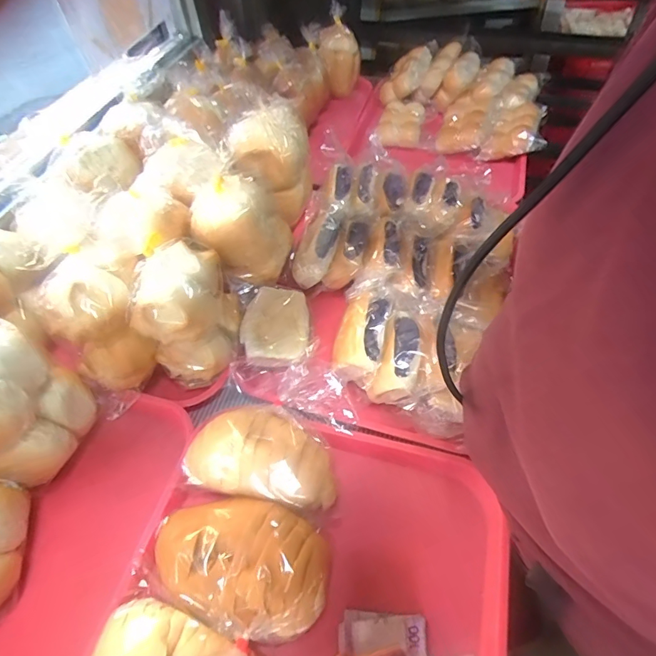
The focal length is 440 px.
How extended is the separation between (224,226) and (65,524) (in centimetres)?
33.5

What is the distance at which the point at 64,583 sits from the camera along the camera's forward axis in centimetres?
40.5

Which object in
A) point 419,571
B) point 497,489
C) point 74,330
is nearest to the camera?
point 497,489

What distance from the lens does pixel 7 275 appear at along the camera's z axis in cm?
45.5

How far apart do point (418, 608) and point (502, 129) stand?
0.700 metres

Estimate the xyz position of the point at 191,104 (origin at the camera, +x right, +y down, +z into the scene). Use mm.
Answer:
(-189, -309, 611)

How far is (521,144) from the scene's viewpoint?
0.714 m

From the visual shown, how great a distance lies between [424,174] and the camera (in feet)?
1.968

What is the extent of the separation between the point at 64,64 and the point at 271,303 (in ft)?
1.873

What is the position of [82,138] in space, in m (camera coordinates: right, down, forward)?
(-0.313, -0.242, 0.562)

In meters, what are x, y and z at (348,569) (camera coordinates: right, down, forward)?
(0.018, 0.209, 0.383)

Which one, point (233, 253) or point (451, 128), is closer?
point (233, 253)

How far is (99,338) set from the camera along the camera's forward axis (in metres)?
0.440

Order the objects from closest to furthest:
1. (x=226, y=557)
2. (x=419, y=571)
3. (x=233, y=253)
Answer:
(x=226, y=557) → (x=419, y=571) → (x=233, y=253)

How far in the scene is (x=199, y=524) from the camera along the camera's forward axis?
35.6 centimetres

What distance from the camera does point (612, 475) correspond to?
0.180 meters

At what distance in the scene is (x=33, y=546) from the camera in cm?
41.3

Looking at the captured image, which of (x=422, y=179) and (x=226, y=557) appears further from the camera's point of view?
(x=422, y=179)

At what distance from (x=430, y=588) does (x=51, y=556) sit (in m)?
0.349

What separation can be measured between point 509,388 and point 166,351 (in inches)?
13.16

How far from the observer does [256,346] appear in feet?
1.551

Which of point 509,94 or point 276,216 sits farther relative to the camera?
point 509,94

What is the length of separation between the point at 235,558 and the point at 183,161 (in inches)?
14.39
